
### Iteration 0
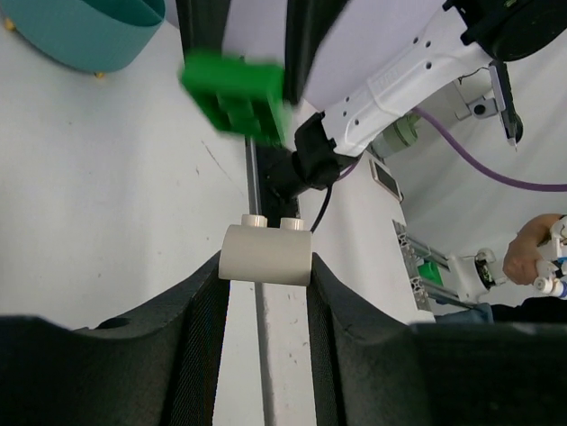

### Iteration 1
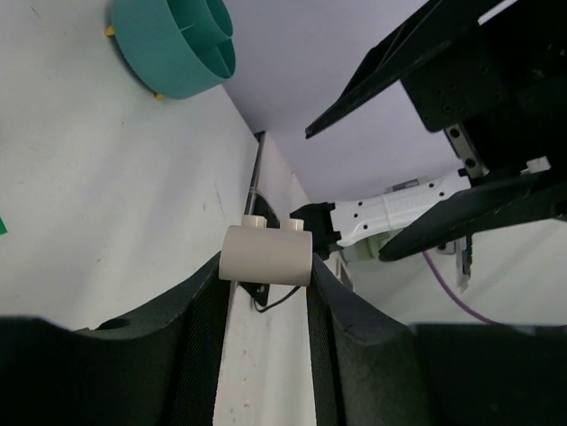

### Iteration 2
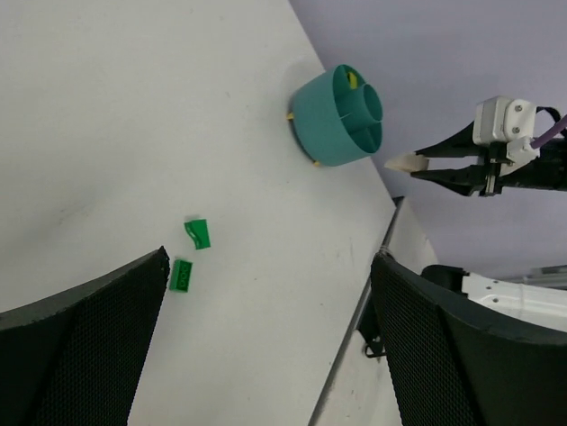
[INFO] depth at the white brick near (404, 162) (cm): 45.7
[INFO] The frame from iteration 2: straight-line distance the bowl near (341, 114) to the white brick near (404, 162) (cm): 13.7
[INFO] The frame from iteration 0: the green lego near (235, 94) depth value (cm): 11.7
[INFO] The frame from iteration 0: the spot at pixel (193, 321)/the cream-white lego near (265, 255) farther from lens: cream-white lego near (265, 255)
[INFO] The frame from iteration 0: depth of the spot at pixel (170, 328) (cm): 7.1
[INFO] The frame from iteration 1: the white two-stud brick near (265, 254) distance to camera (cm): 11.9
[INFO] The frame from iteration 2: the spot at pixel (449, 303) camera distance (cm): 9.0
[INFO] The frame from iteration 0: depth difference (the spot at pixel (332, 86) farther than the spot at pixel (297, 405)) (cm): 36.4
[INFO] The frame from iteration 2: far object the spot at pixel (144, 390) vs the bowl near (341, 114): bowl near (341, 114)
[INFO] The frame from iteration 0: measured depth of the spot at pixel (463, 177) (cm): 144.6
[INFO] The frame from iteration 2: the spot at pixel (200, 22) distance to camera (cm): 46.9
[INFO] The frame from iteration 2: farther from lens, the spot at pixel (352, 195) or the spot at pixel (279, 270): spot at pixel (352, 195)
